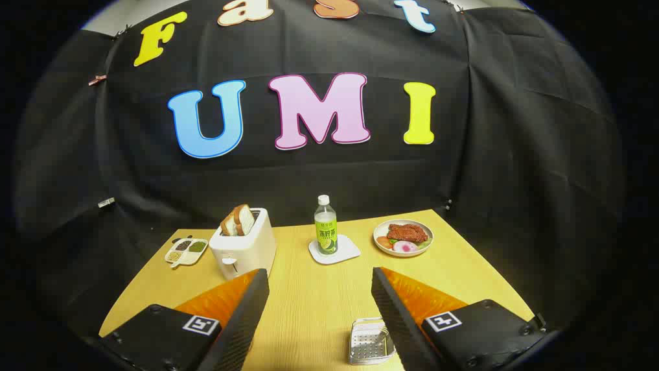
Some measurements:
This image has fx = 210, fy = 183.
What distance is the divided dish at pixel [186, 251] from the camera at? About 25.2 in.
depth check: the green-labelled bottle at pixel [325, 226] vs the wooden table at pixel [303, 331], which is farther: The green-labelled bottle, it's more distant.
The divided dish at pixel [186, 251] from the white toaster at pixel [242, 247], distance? Approximately 16.1 in.
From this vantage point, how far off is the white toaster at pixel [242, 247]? Roughly 17.6 in.
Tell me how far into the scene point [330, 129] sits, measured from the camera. Depth: 30.2 in.
